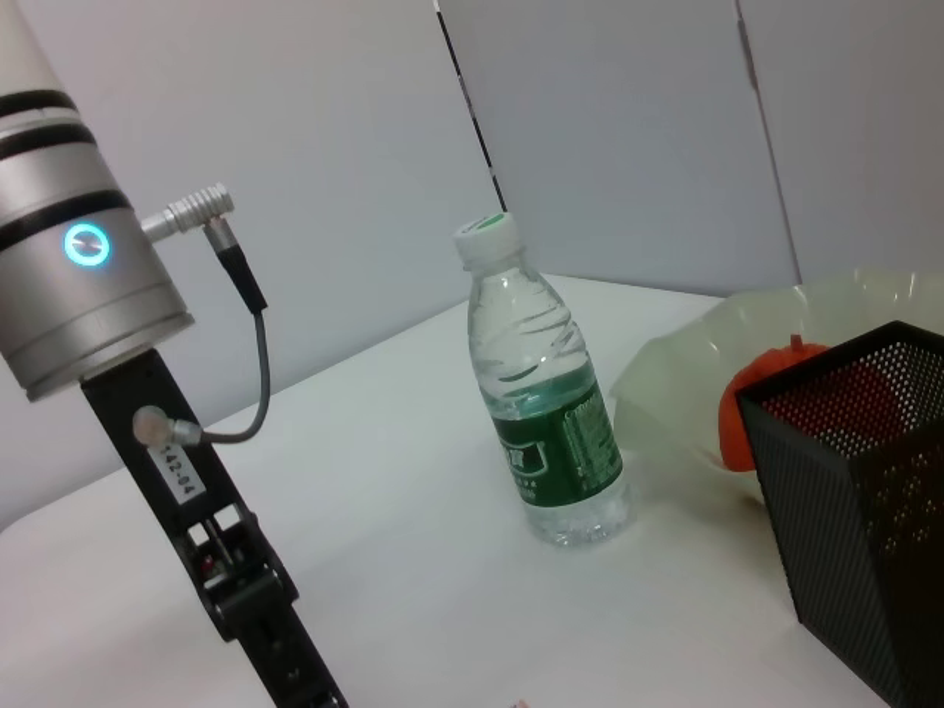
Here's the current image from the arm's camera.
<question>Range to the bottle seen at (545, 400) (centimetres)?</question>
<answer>~44 centimetres</answer>
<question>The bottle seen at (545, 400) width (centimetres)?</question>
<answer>~6 centimetres</answer>
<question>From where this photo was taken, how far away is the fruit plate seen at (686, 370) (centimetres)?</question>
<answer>~54 centimetres</answer>
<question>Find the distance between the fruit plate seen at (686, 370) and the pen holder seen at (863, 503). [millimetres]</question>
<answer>~267 millimetres</answer>
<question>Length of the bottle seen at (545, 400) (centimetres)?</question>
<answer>~18 centimetres</answer>
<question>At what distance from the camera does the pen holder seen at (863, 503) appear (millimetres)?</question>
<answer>~277 millimetres</answer>
